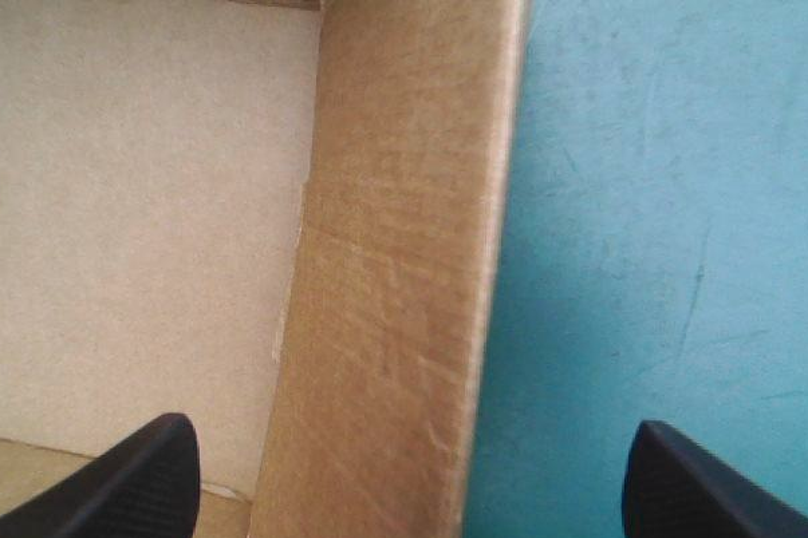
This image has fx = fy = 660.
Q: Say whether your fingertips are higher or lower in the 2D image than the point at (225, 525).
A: higher
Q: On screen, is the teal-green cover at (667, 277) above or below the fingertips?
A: above
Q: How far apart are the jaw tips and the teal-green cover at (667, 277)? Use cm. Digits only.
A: 12.9
